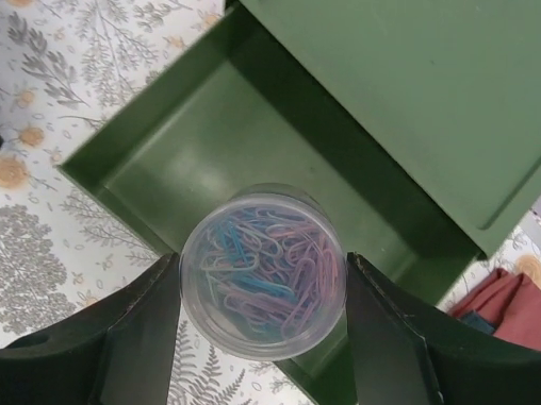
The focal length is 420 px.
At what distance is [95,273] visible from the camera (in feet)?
1.25

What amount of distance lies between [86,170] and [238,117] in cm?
9.7

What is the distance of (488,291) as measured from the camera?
42.9cm

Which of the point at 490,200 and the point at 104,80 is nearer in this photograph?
the point at 490,200

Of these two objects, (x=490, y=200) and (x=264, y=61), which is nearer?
(x=490, y=200)

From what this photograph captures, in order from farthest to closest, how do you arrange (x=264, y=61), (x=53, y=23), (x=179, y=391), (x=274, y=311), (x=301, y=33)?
(x=53, y=23) → (x=179, y=391) → (x=264, y=61) → (x=301, y=33) → (x=274, y=311)

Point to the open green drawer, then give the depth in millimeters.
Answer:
(195,140), 261 millimeters

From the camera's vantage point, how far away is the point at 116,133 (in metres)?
0.22

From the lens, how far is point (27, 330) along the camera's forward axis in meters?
0.36

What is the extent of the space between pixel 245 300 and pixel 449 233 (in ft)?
0.57

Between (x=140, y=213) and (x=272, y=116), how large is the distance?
0.10 metres

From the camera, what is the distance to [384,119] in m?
0.21

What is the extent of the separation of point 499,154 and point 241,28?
15.8 centimetres

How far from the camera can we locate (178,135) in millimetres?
260

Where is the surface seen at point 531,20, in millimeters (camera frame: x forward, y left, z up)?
(232, -146, 101)

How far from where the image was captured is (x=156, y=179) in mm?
256

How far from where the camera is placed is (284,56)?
270mm

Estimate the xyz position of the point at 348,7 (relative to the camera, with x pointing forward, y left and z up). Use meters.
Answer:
(0.214, -0.040, 0.100)
